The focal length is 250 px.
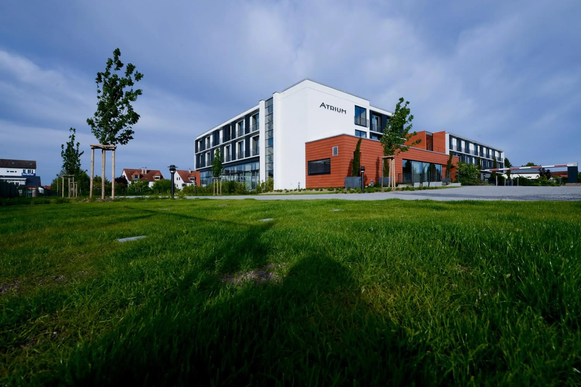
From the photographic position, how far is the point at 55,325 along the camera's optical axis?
127 centimetres

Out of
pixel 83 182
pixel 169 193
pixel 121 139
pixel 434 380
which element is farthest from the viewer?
pixel 169 193

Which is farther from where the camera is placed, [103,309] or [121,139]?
[121,139]

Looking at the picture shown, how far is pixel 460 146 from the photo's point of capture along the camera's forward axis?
49062 mm

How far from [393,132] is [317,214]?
64.5 feet

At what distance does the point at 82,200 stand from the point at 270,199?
31.8 ft

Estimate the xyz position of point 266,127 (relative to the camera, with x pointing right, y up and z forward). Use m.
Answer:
(-3.32, 8.96, 33.47)

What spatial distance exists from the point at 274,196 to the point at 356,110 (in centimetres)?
2159

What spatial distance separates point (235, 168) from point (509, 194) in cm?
3584

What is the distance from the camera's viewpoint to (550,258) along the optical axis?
5.16 feet

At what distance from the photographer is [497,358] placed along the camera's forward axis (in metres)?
0.96

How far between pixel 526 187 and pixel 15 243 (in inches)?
1187

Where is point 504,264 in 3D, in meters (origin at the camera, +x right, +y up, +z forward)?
(1.48, -0.49, 1.71)

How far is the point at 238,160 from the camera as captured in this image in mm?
39844

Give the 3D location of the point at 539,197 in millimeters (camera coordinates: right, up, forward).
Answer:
(9491, -137, 9422)

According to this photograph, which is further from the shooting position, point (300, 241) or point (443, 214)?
point (443, 214)

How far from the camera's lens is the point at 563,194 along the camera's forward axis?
11.1 metres

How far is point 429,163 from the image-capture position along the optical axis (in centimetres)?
3353

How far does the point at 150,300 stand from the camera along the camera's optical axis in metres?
1.47

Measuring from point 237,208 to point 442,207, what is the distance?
201 inches

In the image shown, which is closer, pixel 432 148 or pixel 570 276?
pixel 570 276

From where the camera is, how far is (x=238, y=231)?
333 cm

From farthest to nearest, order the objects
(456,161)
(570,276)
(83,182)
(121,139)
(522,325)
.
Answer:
1. (456,161)
2. (83,182)
3. (121,139)
4. (570,276)
5. (522,325)
